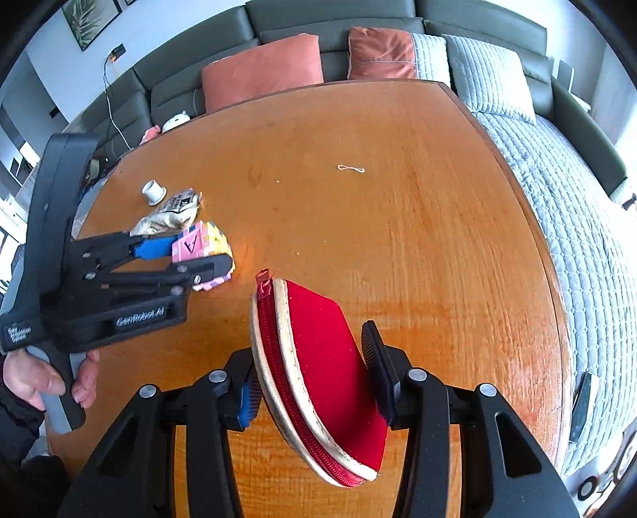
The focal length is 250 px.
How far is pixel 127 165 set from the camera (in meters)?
0.39

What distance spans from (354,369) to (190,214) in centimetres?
21.5

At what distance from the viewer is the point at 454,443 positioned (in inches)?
4.45

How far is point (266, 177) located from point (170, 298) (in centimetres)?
18.0

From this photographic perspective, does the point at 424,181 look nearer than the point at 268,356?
No

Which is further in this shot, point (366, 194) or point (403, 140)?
point (403, 140)

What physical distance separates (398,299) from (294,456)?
133mm

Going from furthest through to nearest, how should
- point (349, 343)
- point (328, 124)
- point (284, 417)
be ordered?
point (328, 124), point (349, 343), point (284, 417)

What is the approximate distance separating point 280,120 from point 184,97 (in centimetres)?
110.2

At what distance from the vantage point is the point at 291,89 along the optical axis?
0.36 m

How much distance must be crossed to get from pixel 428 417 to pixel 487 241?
0.17 m

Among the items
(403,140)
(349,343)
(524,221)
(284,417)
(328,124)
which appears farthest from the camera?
(328,124)

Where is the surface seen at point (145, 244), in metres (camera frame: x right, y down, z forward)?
(-0.142, -0.020, 0.164)

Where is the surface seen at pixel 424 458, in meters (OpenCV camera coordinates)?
(0.026, 0.046, 0.042)

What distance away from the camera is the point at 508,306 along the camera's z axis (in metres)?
0.14

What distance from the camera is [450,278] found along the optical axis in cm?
16.5

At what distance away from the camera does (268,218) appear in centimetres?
22.0

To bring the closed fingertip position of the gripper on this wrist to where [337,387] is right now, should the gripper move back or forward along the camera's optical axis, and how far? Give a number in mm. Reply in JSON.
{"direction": "back", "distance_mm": 49}

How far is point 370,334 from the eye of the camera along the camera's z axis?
10.4cm

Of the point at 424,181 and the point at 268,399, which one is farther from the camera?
the point at 424,181

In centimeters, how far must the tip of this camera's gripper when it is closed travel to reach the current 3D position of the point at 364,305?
5.1

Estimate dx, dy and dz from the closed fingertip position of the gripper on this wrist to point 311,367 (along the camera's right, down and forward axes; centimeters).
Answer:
(-0.4, -0.3, -5.2)

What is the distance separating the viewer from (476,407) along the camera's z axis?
58 millimetres

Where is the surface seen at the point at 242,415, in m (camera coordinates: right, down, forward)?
(-0.024, 0.046, 0.064)

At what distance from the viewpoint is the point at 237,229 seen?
222 millimetres

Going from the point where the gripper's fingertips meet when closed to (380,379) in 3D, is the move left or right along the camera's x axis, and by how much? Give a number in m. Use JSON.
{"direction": "right", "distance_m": 0.022}

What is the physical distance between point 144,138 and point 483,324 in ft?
5.23
